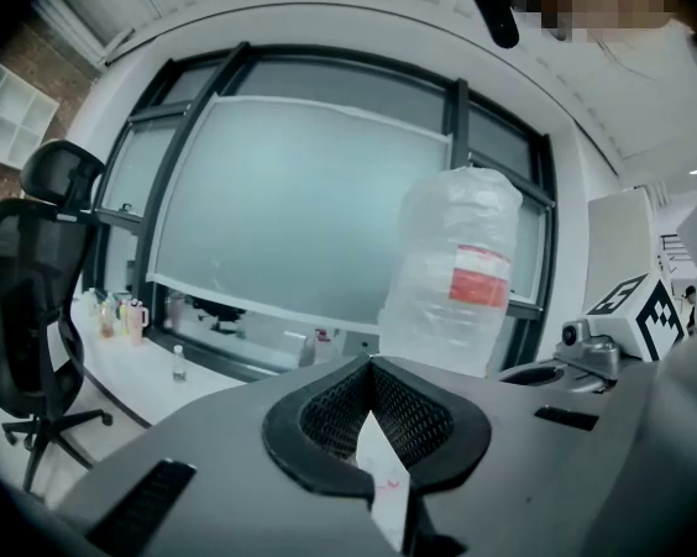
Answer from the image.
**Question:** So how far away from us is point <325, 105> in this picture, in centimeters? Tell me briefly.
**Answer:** About 82.6 centimetres from the camera.

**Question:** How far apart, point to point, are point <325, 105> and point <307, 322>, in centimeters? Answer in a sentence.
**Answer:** The distance is about 122.6 centimetres.

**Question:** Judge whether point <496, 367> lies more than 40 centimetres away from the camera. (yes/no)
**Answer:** yes

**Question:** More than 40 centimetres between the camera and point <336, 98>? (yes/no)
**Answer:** yes

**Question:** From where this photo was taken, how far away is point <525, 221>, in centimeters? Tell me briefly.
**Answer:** Close to 90.6 centimetres.

